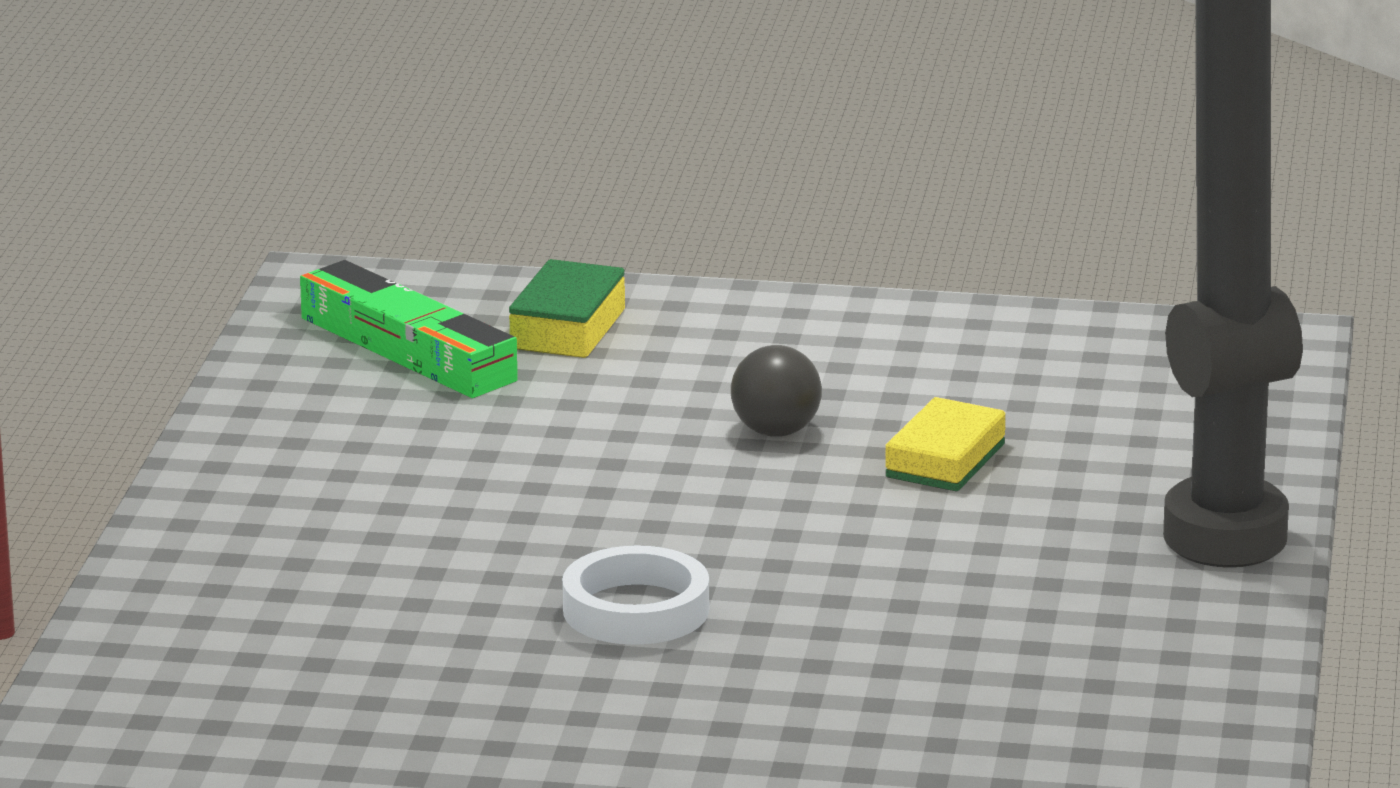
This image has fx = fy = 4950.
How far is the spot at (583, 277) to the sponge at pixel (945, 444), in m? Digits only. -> 0.39
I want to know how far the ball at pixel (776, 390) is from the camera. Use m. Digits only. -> 3.57
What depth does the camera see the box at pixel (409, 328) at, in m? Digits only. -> 3.71
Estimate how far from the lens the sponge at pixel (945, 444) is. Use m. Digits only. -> 3.54
